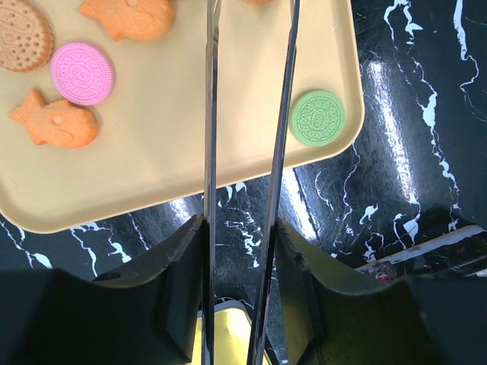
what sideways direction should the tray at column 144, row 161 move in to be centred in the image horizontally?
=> right
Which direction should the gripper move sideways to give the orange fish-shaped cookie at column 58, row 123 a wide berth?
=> right
